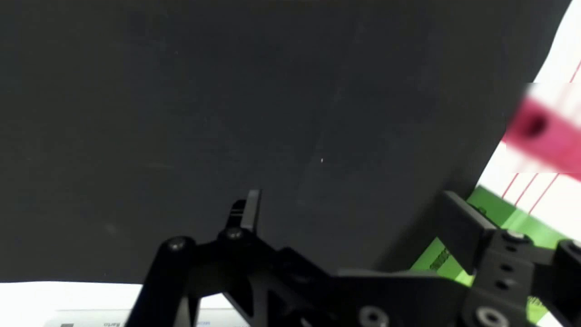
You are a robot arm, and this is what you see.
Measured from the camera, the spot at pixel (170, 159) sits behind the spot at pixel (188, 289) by 5.0 in.
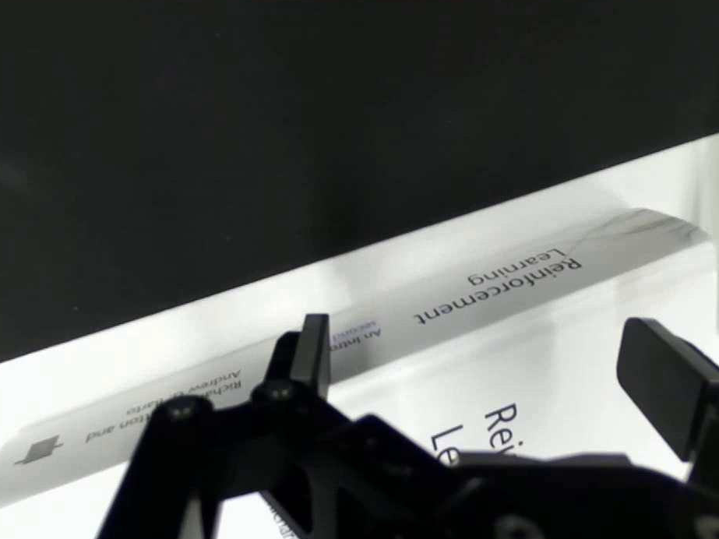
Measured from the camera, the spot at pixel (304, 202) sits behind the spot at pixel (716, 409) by 2.9 in.
